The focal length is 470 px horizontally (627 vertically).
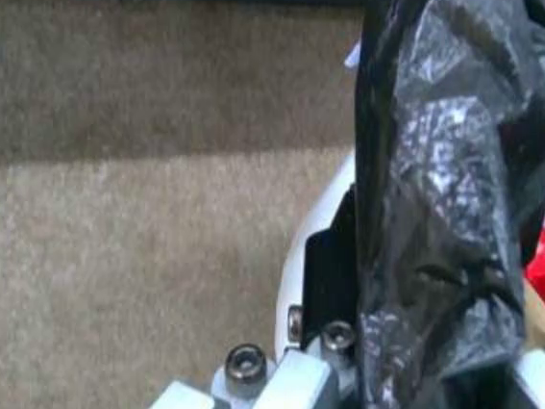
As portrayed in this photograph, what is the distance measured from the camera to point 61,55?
1.485 ft

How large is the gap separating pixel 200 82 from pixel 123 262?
0.153 metres

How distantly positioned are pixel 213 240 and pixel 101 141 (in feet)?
0.387

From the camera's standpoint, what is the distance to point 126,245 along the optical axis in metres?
0.417

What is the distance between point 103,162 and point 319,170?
7.94 inches

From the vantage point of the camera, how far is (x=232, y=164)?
0.460 m

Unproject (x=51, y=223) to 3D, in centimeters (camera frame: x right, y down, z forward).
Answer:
(-18.0, 1.2, 40.9)

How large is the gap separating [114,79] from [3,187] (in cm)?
11.7

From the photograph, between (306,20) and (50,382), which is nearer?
(50,382)

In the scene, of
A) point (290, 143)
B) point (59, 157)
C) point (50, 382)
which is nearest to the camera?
point (50, 382)

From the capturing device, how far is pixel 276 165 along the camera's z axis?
1.544 ft

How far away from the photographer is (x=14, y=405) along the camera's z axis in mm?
367

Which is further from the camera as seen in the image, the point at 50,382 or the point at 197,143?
the point at 197,143

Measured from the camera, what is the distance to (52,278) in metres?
0.397

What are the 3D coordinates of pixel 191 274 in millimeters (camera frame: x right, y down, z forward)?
(-70, 46, 423)

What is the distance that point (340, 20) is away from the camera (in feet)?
1.770

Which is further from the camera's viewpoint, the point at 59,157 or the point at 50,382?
the point at 59,157

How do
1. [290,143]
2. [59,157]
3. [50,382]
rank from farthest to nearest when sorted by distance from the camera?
[290,143]
[59,157]
[50,382]

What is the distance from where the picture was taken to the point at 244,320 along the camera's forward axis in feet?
1.385

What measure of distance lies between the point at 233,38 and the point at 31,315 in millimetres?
269

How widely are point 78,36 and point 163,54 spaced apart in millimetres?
76

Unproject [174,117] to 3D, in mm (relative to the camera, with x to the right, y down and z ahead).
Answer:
(-91, -61, 460)

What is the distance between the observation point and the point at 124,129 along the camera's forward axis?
44.6 cm
